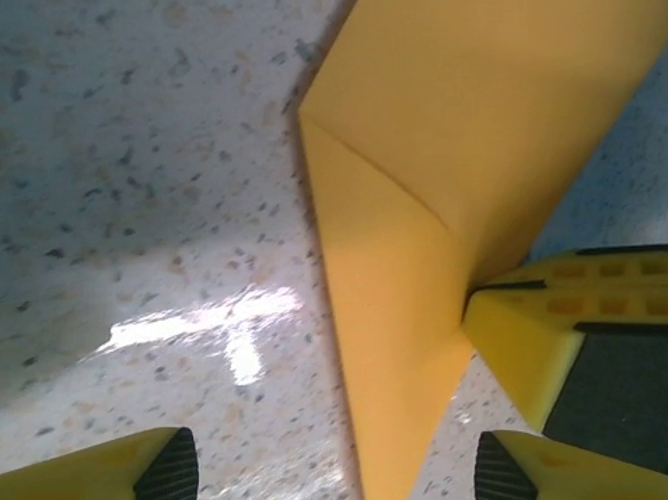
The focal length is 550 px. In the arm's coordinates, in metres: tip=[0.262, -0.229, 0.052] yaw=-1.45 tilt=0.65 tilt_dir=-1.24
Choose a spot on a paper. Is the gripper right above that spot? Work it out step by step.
Paper: at (497, 42)
Spot straight below the gripper: (224, 352)
Offset right in the image ≈ 0.081 m
Offset up in the image ≈ 0.068 m
Image right, in the arm's axes = (cos(yaw), sin(yaw)) = (cos(-1.45), sin(-1.45)) = (0.121, -0.993)
Image up, in the arm's axes = (-sin(yaw), cos(yaw)) = (0.993, 0.121)
Move = offset right · image right + offset up · image up = 0.081 · (0.121, -0.993) + 0.068 · (0.993, 0.121) = (0.077, -0.072) m
Goal = tip + move = (0.262, -0.229) + (0.077, -0.072) = (0.339, -0.301) m
Distance to move = √(0.077² + (-0.072)²) = 0.105 m
Lined up (within 0.02 m)? 0.105 ≥ 0.02, so no
